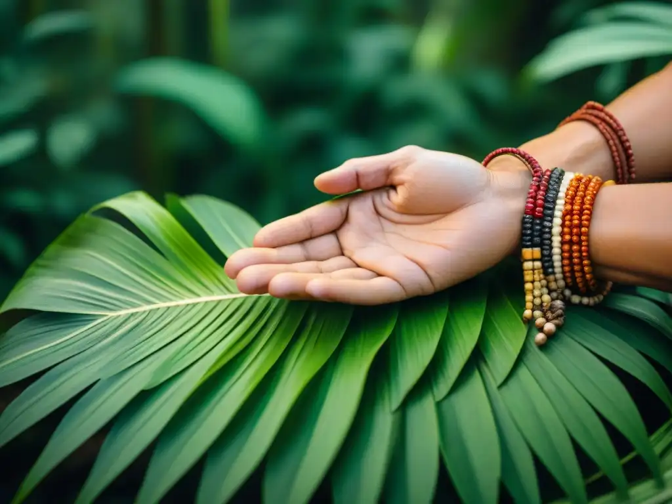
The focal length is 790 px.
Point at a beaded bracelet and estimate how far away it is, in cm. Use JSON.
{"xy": [556, 243], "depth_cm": 46.4}
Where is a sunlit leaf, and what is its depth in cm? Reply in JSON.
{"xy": [199, 95], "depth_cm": 72.6}
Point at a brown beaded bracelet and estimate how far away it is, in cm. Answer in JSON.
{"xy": [609, 136], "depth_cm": 54.1}
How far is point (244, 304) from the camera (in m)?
0.48
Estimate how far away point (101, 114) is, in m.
0.88
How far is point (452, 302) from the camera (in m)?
0.47
